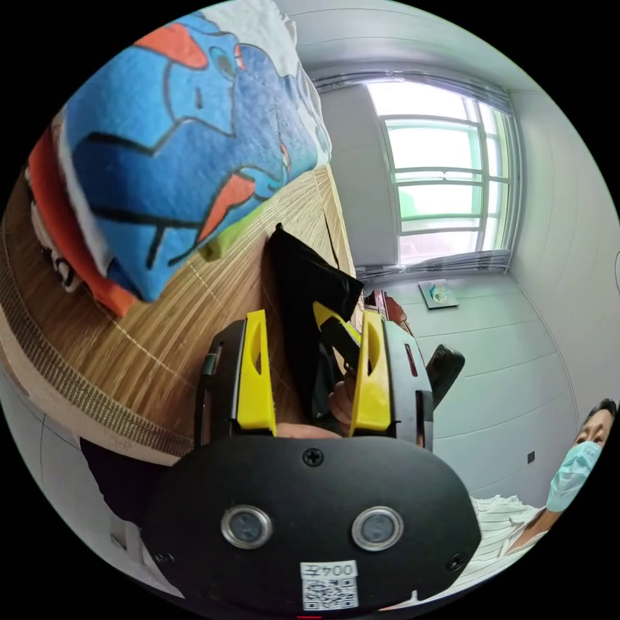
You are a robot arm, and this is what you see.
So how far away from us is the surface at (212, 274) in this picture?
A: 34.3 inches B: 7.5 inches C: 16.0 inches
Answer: B
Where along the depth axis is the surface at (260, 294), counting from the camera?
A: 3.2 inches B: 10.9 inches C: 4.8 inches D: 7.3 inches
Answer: B
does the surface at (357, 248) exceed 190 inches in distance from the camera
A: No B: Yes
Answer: A
